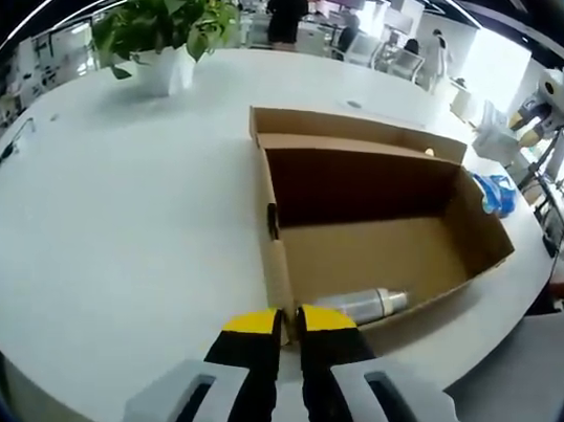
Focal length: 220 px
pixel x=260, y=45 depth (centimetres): 234
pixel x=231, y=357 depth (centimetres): 7
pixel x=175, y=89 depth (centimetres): 43
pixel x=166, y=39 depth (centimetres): 30
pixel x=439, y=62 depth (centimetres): 219
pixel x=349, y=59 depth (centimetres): 207
